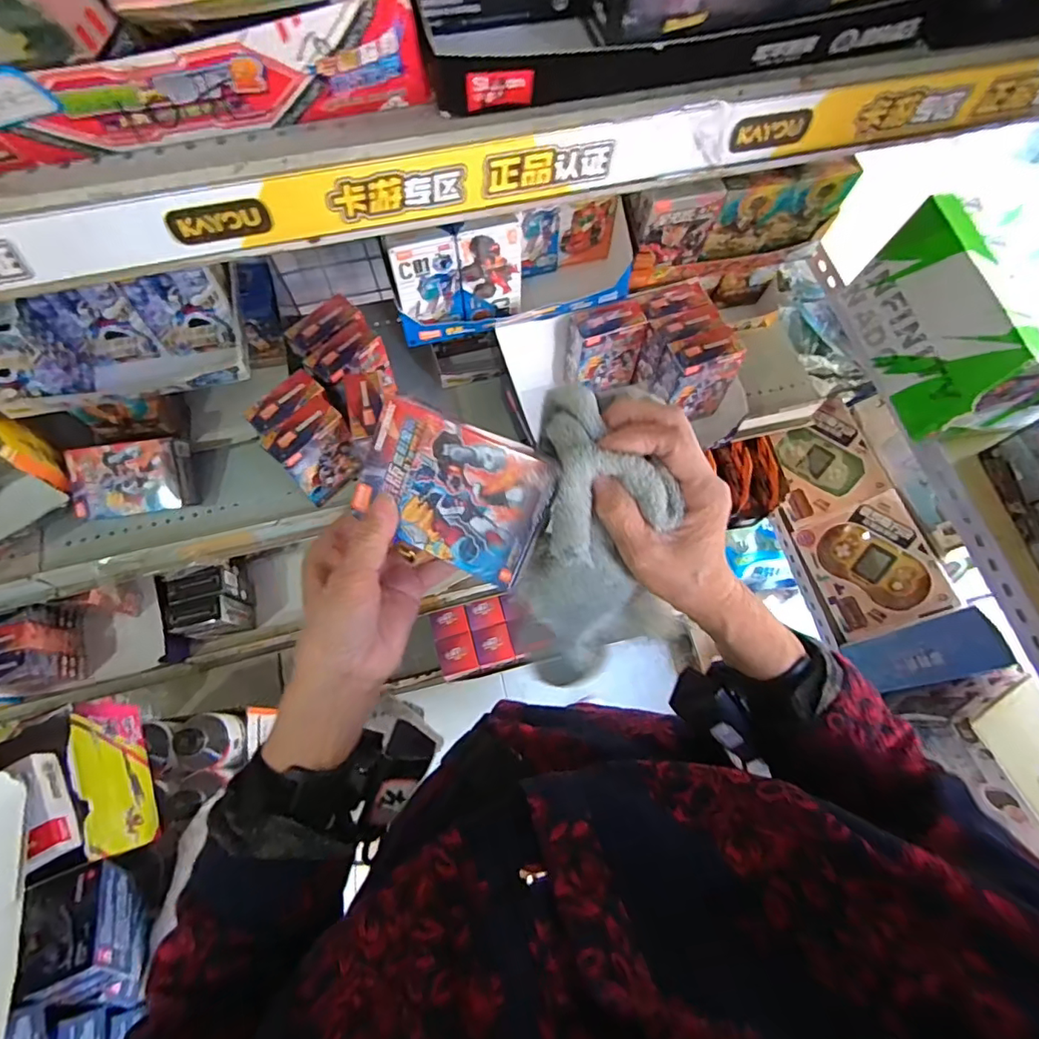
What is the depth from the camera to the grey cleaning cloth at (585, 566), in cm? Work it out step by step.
Edge pixels: (588, 387), (569, 686)
True size parallel to the image plane ≈ 19.1 cm
Size in pixels = sqrt((588 - 569)^2 + (686 - 387)^2) = 300 px
Focal length ≈ 550 px
Distance from the camera = focal length * true size / size in pixels = 550 * 19.1 / 300 = 35.0 cm
